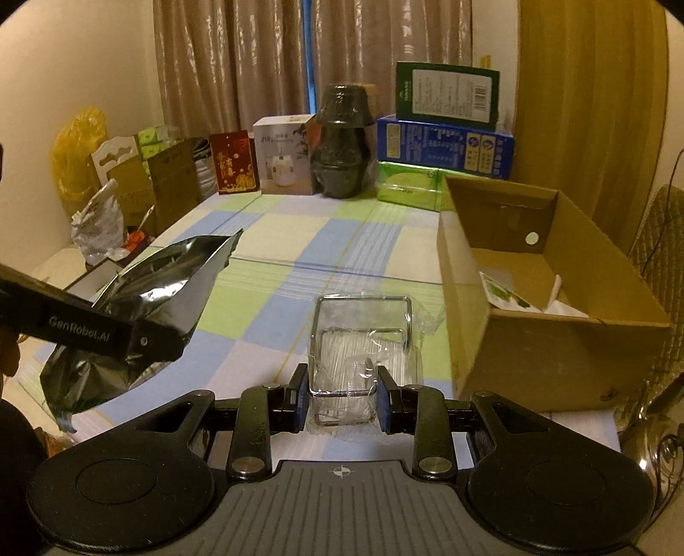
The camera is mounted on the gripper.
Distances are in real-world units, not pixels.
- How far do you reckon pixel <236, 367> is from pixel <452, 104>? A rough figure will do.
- 578 mm
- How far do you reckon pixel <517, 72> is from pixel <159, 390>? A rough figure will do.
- 949 mm
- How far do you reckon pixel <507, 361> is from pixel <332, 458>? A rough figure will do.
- 171 mm
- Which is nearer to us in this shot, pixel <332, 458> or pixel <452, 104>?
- Pixel <332, 458>
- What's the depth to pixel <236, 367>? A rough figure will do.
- 346 mm
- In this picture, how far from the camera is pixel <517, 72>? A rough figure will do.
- 554 mm
